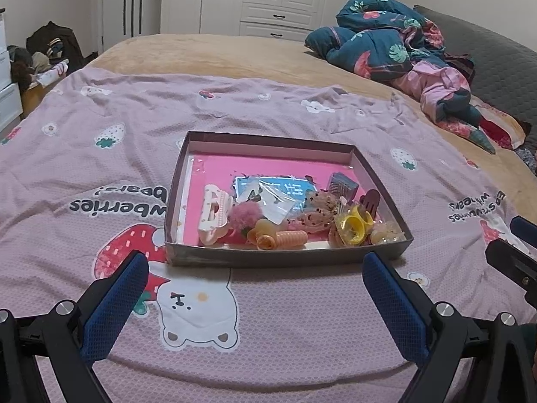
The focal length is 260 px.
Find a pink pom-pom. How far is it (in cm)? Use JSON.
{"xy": [244, 213], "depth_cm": 27.8}
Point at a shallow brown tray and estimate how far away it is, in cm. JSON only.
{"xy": [289, 256], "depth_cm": 26.5}
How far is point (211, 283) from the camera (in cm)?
25.4
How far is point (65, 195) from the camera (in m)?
0.301
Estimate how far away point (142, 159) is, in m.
0.375
